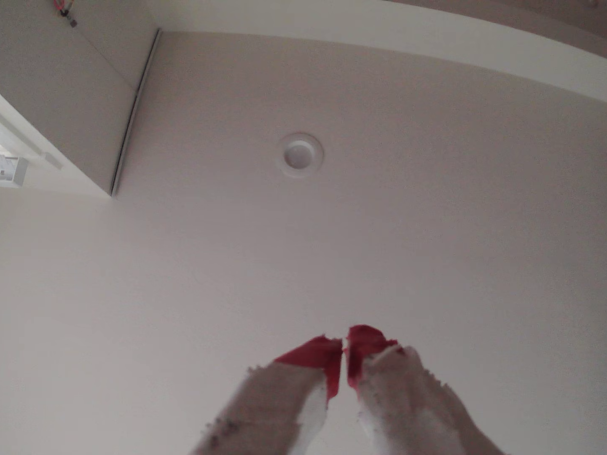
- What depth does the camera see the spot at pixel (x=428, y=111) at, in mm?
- Approximately 929 mm.
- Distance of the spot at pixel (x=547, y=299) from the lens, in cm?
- Approximately 84.1 cm.
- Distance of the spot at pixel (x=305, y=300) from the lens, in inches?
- Approximately 33.4 in.
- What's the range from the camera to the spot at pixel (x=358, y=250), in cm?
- Approximately 86.7 cm.
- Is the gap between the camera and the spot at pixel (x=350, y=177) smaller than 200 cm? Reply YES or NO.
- YES.
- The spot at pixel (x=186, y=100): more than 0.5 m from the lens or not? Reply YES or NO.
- YES.
